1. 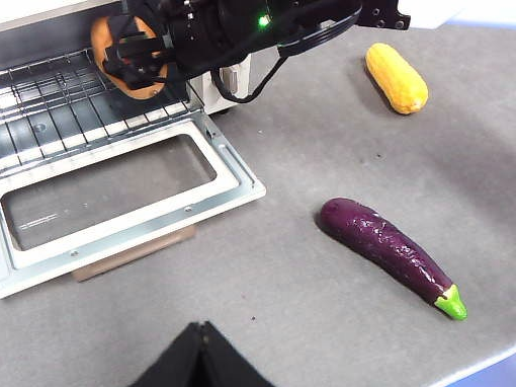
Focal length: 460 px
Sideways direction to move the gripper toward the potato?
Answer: left
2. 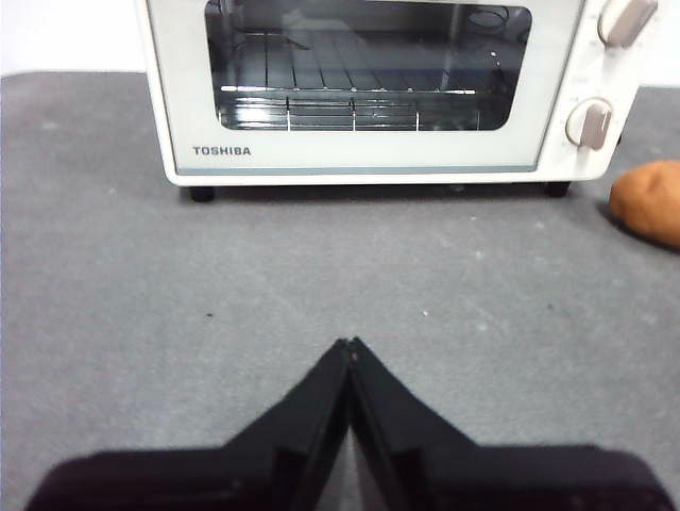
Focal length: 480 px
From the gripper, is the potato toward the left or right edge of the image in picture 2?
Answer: right
